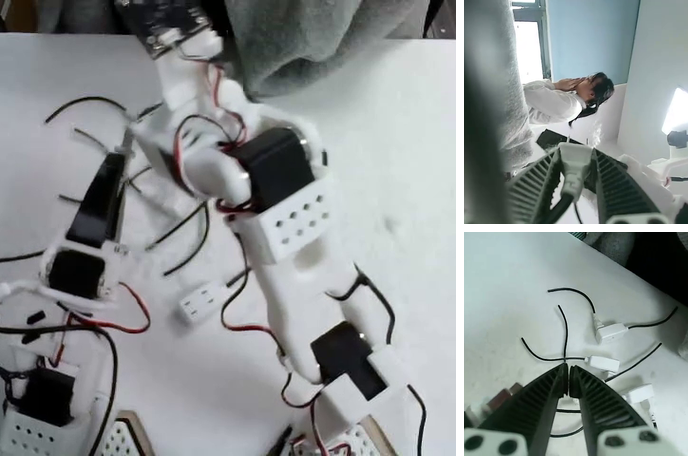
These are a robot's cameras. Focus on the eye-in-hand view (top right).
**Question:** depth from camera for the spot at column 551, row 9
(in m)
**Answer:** 2.133

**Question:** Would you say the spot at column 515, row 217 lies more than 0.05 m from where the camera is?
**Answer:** yes

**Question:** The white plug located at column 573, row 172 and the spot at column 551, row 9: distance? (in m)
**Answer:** 2.296

